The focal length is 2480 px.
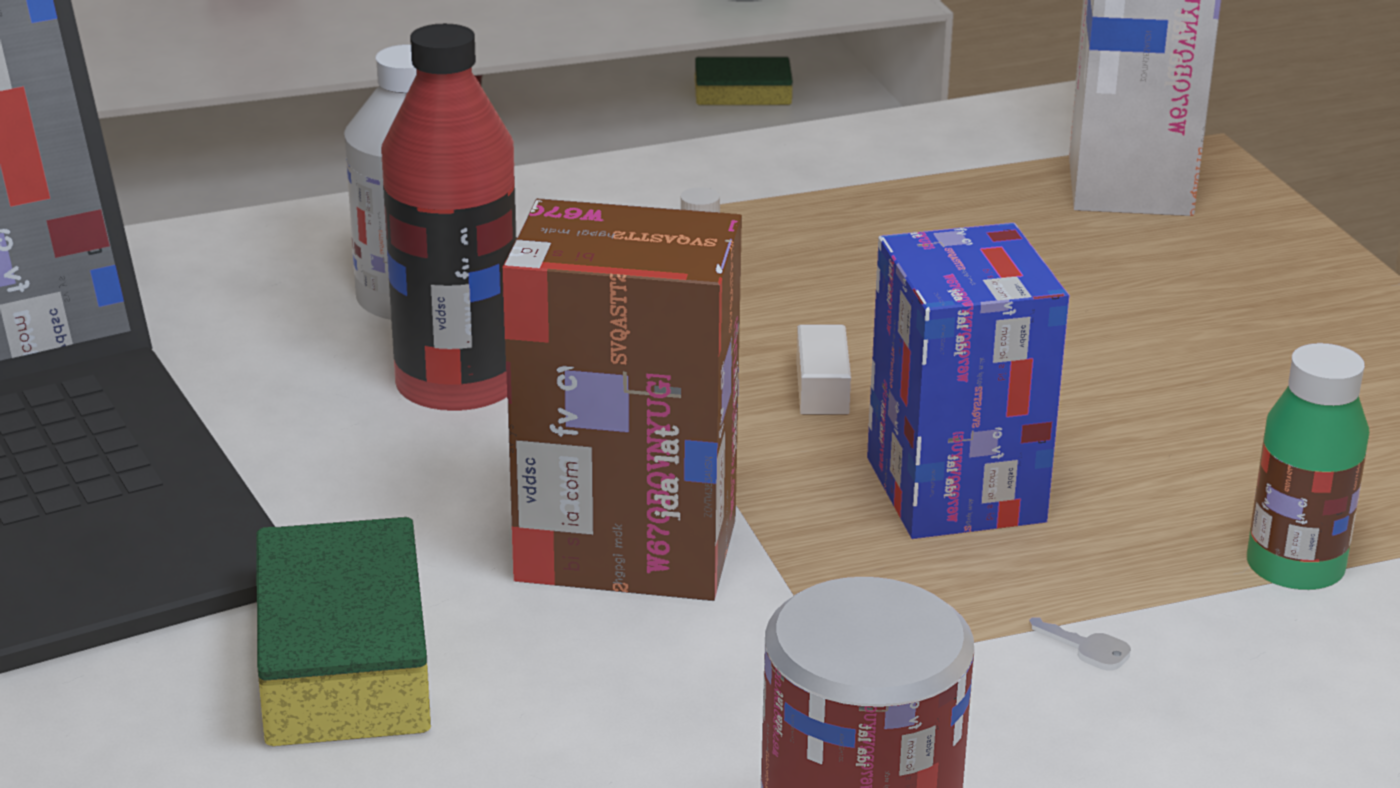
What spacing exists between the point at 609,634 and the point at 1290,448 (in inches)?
11.86

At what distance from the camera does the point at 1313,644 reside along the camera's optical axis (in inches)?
41.48

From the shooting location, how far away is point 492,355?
120.4 cm

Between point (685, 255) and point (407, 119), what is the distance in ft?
0.66

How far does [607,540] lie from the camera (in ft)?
3.50

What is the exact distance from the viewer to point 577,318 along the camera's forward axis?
39.93 inches

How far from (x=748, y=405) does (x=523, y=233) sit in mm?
223

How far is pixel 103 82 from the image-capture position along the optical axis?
6.946 ft

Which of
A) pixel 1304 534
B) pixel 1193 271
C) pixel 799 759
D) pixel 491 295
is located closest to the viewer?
pixel 799 759

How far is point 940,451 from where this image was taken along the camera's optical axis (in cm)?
109.7

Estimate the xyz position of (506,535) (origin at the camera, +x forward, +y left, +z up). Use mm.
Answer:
(1119, 87, -64)

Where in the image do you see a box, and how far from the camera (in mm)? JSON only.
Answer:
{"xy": [965, 379], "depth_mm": 1080}

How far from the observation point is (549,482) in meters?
1.06

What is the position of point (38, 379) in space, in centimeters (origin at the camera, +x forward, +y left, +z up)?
(121.1, 32.3, 0.7)

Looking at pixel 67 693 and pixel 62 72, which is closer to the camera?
pixel 67 693

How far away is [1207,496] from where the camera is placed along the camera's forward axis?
3.780ft

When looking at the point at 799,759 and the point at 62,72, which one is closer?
the point at 799,759

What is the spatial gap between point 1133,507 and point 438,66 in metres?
0.38
